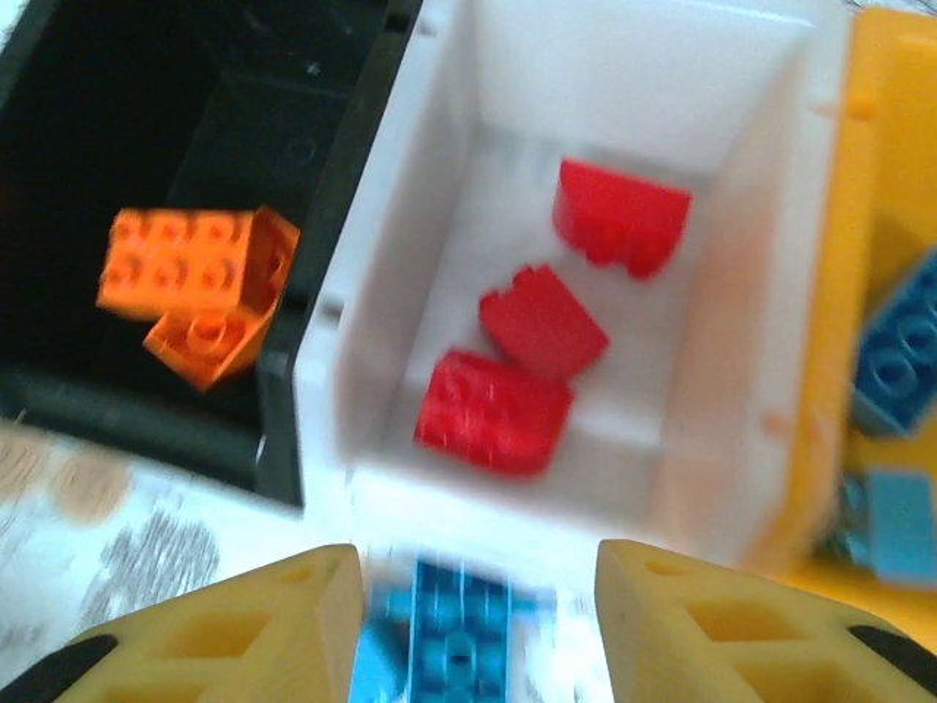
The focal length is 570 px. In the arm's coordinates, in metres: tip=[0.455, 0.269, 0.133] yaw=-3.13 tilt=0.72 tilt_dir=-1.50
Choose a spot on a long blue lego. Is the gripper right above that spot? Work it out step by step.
Long blue lego: at (896, 369)
Where the gripper would land: (492, 545)
Gap right in the image: about 0.138 m
Gap up in the image: about 0.052 m
Image right, in the arm's axes = (cos(yaw), sin(yaw)) = (cos(-3.13), sin(-3.13)) = (-1.000, -0.012)
Image up, in the arm's axes = (-sin(yaw), cos(yaw)) = (0.012, -1.000)
Move = gap right * image right + gap up * image up = 0.138 * (-1.000, -0.012) + 0.052 * (0.012, -1.000) = (-0.137, -0.054) m
New position = tip + move = (0.455, 0.269) + (-0.137, -0.054) = (0.318, 0.215) m
Distance to move = sqrt((-0.137)^2 + (-0.054)^2) = 0.147 m
Lined up (within 0.02 m)? 0.147 >= 0.02, so no
